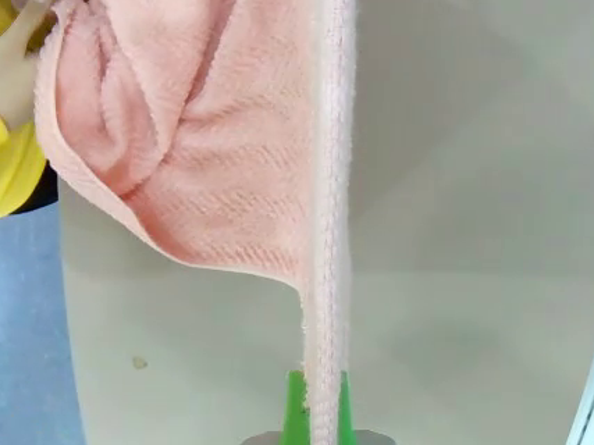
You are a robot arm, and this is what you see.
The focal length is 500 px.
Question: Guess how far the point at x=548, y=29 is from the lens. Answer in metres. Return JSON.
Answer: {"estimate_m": 0.397}

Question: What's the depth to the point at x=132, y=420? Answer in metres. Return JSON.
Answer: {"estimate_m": 0.582}

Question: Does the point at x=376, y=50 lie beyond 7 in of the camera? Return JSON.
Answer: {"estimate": true}

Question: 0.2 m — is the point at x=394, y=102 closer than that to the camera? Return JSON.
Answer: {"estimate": false}

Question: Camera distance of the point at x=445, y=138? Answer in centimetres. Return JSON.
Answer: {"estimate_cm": 43.8}

